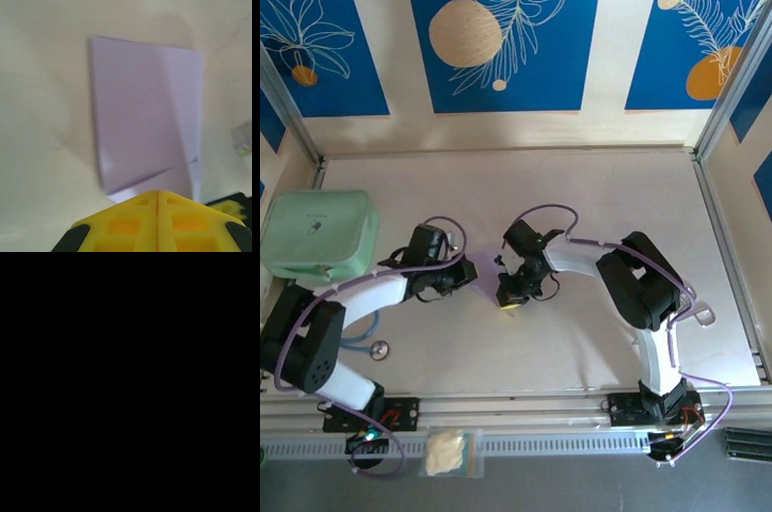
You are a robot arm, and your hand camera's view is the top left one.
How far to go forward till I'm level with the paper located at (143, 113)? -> 7.2 centimetres in the pointing direction.
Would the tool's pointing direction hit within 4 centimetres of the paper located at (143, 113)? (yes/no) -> yes
